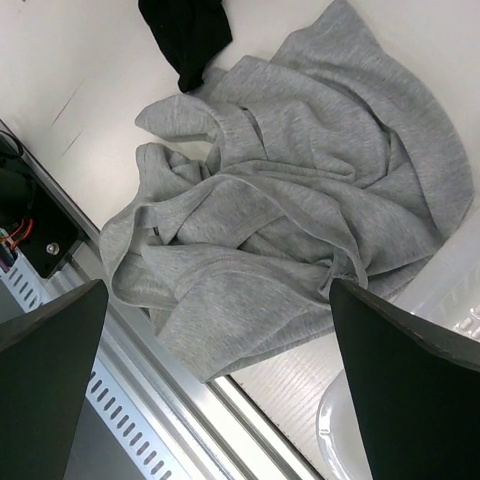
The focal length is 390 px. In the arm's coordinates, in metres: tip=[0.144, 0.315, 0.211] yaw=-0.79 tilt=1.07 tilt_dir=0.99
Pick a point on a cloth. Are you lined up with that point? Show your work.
Cloth: at (191, 29)
Going straight down, the gripper lands at: (294, 297)
Error right in the picture ≈ -0.092 m
Error up in the picture ≈ 0.258 m
Picture right, in the arm's axes = (cos(yaw), sin(yaw)) = (cos(-0.79), sin(-0.79)) = (0.704, -0.710)
Picture up, in the arm's axes = (-sin(yaw), cos(yaw)) = (0.710, 0.704)
Move = error right × picture right + error up × picture up = -0.092 × (0.704, -0.710) + 0.258 × (0.710, 0.704) = (0.118, 0.247) m
Target = tip + move = (0.144, 0.315) + (0.118, 0.247) = (0.262, 0.562) m
Distance to move = √(0.118² + 0.247²) = 0.274 m
Lined up (within 0.02 m)? 0.274 ≥ 0.02, so no
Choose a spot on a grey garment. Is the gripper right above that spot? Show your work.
Grey garment: at (335, 172)
Going straight down, the gripper lands at: (294, 297)
Error right in the picture ≈ 0.033 m
Error up in the picture ≈ 0.105 m
Picture right, in the arm's axes = (cos(yaw), sin(yaw)) = (cos(-0.79), sin(-0.79)) = (0.704, -0.710)
Picture up, in the arm's axes = (-sin(yaw), cos(yaw)) = (0.710, 0.704)
Move = error right × picture right + error up × picture up = 0.033 × (0.704, -0.710) + 0.105 × (0.710, 0.704) = (0.098, 0.050) m
Target = tip + move = (0.144, 0.315) + (0.098, 0.050) = (0.242, 0.365) m
Distance to move = √(0.098² + 0.050²) = 0.110 m
Lined up (within 0.02 m)? 0.110 ≥ 0.02, so no
